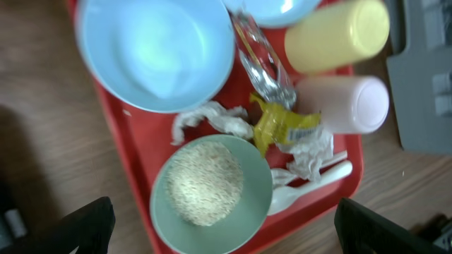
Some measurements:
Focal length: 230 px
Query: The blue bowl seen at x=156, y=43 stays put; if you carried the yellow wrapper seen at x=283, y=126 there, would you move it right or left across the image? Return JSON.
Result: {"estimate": "left"}
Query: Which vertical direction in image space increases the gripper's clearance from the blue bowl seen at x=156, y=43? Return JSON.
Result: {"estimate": "down"}
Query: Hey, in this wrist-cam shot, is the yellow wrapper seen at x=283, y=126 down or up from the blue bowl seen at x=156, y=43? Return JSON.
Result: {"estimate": "down"}
